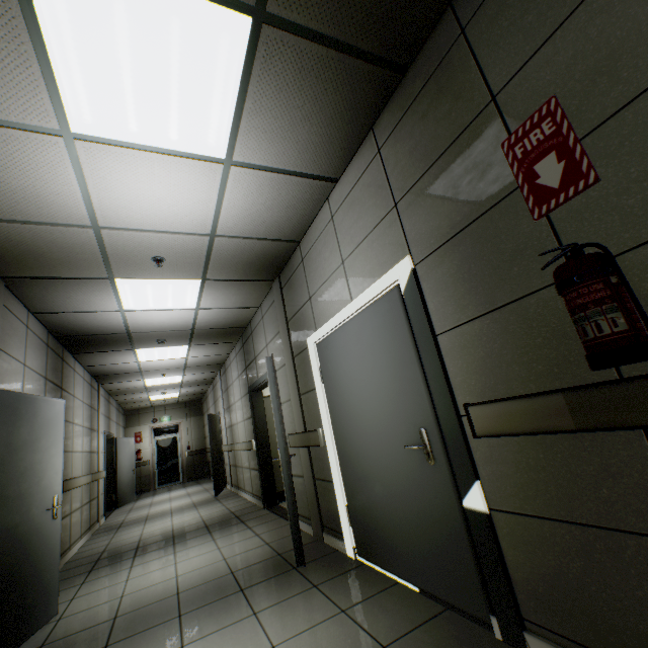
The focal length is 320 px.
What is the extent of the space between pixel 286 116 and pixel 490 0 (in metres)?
1.28

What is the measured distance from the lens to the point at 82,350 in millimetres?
5816

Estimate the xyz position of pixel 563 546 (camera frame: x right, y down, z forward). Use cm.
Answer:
(105, 97, 142)

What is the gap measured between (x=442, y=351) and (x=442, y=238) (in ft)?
2.24

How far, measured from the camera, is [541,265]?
145 cm

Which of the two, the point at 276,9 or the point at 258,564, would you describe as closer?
the point at 276,9

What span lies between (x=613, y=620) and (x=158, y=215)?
3.77m

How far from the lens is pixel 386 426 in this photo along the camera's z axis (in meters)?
2.50

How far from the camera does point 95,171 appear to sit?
7.77ft

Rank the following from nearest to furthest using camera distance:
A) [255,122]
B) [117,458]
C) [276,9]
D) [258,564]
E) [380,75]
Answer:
[276,9]
[380,75]
[255,122]
[258,564]
[117,458]

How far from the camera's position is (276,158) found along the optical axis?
2.58 m

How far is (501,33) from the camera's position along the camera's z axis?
61.3 inches

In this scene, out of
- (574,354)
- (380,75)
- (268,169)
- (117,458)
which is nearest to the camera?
(574,354)

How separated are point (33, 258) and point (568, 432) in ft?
14.4

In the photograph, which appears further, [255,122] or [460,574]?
[255,122]

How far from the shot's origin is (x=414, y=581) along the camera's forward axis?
2.29 meters

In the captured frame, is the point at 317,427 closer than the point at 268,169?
No

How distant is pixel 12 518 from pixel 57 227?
2485 millimetres

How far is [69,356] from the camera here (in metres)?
5.80

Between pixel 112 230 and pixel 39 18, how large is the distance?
5.56 feet

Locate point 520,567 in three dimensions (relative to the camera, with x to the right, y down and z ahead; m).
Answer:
(0.97, 1.20, 1.60)

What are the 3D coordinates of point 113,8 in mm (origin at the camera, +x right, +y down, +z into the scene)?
(-1000, -1501, 1542)

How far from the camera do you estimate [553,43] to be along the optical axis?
1.36 meters
